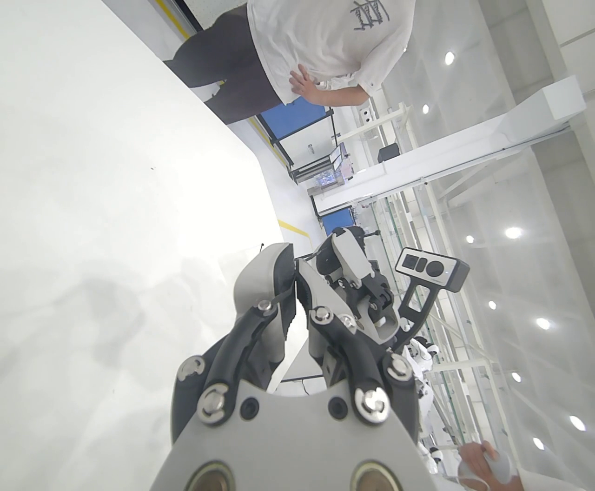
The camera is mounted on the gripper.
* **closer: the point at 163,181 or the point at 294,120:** The point at 163,181.
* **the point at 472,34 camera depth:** 2243mm.
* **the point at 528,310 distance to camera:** 2696mm.
